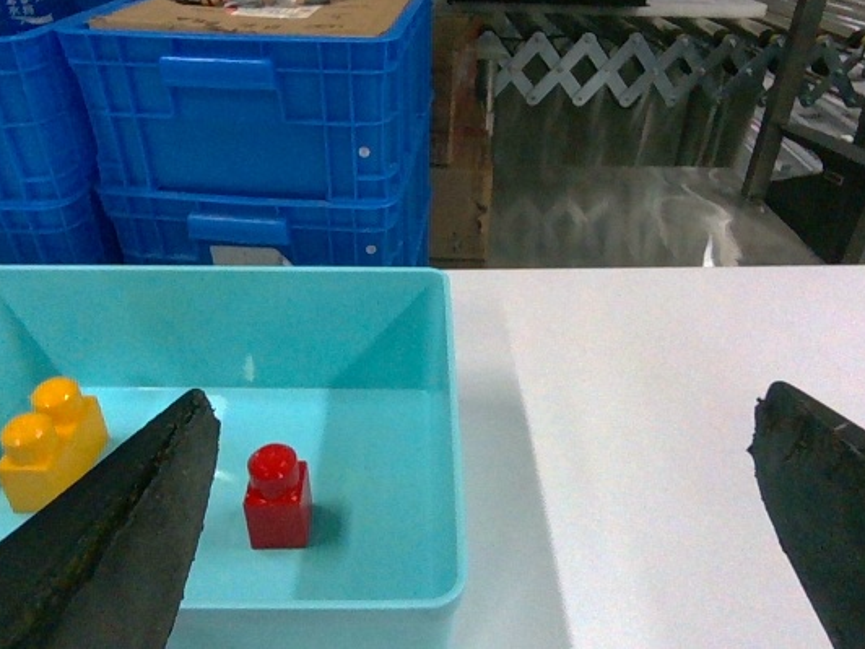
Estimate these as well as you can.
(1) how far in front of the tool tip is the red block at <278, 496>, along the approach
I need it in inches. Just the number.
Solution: 6.3
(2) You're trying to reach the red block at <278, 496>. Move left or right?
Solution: left
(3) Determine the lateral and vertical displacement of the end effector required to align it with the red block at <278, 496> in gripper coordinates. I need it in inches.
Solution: left 3.5, then down 8.0
